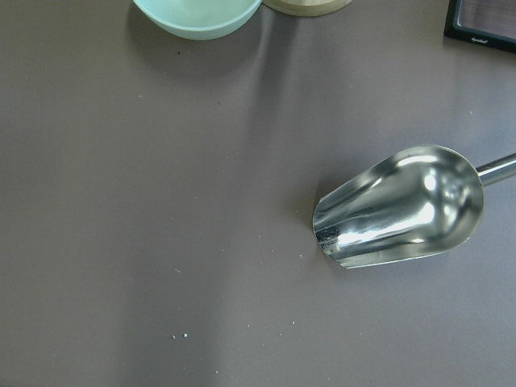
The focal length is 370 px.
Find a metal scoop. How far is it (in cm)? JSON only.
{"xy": [399, 210], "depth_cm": 33.9}
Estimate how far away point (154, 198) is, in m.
0.360
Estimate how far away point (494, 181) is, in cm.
33.1
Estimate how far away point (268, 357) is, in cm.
34.9
